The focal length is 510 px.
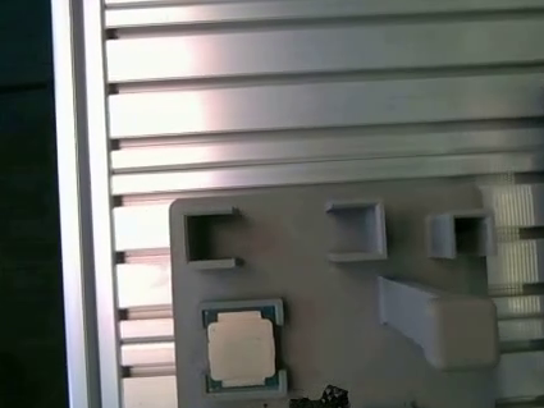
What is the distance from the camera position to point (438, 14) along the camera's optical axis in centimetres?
36.4

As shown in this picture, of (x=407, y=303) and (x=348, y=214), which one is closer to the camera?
(x=407, y=303)

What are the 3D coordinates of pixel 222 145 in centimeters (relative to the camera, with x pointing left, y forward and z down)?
(3.5, 36.1, -4.1)

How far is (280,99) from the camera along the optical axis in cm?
36.1

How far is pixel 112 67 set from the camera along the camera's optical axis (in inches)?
14.35

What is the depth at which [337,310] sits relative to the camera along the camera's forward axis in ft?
1.134

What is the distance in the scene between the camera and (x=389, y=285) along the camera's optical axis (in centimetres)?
32.5

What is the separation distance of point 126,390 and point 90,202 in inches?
5.27

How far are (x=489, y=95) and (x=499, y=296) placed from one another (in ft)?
0.469

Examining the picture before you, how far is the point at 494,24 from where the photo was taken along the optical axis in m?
0.362

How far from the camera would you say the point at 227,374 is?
32.8 centimetres

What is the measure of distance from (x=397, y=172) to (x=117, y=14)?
0.229 meters

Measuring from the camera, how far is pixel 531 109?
0.359 m

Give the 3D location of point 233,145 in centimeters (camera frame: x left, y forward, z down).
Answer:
(2.7, 36.0, -4.1)

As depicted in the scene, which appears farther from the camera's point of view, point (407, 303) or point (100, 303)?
point (100, 303)

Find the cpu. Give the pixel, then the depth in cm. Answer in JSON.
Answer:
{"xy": [242, 344], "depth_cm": 32.9}

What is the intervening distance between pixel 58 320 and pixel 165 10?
3.272 feet

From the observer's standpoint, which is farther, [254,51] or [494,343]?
[254,51]
